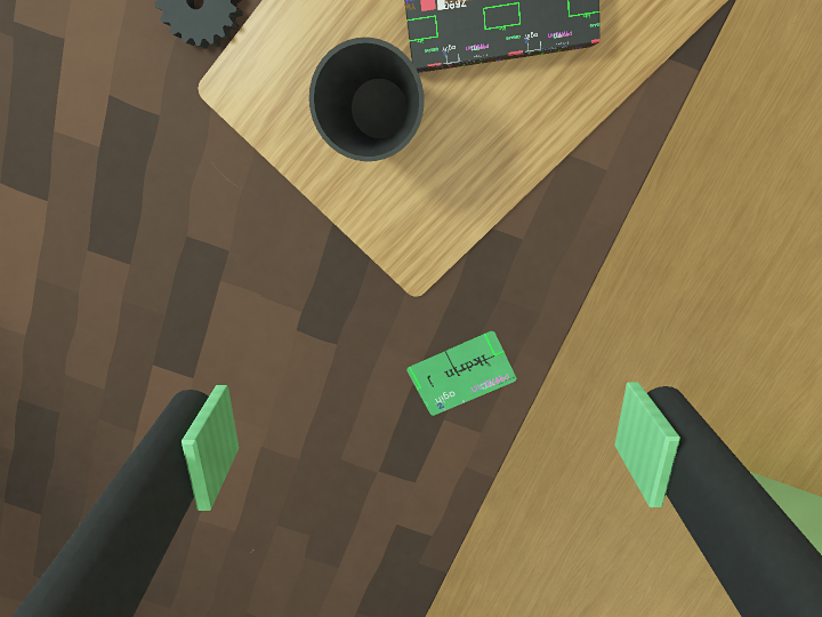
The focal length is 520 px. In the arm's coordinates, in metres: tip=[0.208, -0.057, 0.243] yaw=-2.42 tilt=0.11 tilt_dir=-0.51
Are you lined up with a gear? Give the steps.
Gear: pixel (200, 19)
Going straight down, the gripper lands at: (427, 202)
Offset right in the image: about -0.163 m
Offset up in the image: about 0.130 m
Image right, in the arm's axes = (cos(yaw), sin(yaw)) = (cos(-2.42), sin(-2.42)) = (-0.751, -0.661)
Image up, in the arm's axes = (-sin(yaw), cos(yaw)) = (0.661, -0.751)
Move = offset right * image right + offset up * image up = -0.163 * (-0.751, -0.661) + 0.130 * (0.661, -0.751) = (0.208, 0.010) m
Target = tip + move = (0.208, -0.057) + (0.208, 0.010) = (0.416, -0.047) m
Distance to move = sqrt(0.208^2 + 0.010^2) = 0.208 m
Lined up (within 0.02 m)? 0.208 >= 0.02, so no
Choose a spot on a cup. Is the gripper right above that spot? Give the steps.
Cup: pixel (367, 99)
Going straight down, the gripper lands at: (427, 202)
Offset right in the image: about -0.046 m
Offset up in the image: about 0.076 m
Image right, in the arm's axes = (cos(yaw), sin(yaw)) = (cos(-2.42), sin(-2.42)) = (-0.751, -0.661)
Image up, in the arm's axes = (-sin(yaw), cos(yaw)) = (0.661, -0.751)
Move = offset right * image right + offset up * image up = -0.046 * (-0.751, -0.661) + 0.076 * (0.661, -0.751) = (0.085, -0.027) m
Target = tip + move = (0.208, -0.057) + (0.085, -0.027) = (0.293, -0.084) m
Distance to move = sqrt(0.085^2 + (-0.027)^2) = 0.089 m
Lined up (within 0.02 m)? 0.089 >= 0.02, so no
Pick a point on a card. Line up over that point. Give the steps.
Card: pixel (461, 373)
Going straight down, the gripper lands at: (427, 202)
Offset right in the image: about 0.032 m
Offset up in the image: about -0.152 m
Image right, in the arm's axes = (cos(yaw), sin(yaw)) = (cos(-2.42), sin(-2.42)) = (-0.751, -0.661)
Image up, in the arm's axes = (-sin(yaw), cos(yaw)) = (0.661, -0.751)
Move = offset right * image right + offset up * image up = 0.032 * (-0.751, -0.661) + (-0.152) * (0.661, -0.751) = (-0.125, 0.093) m
Target = tip + move = (0.208, -0.057) + (-0.125, 0.093) = (0.083, 0.036) m
Distance to move = sqrt((-0.125)^2 + 0.093^2) = 0.156 m
Lined up to begin with (within 0.02 m)? 0.156 >= 0.02, so no
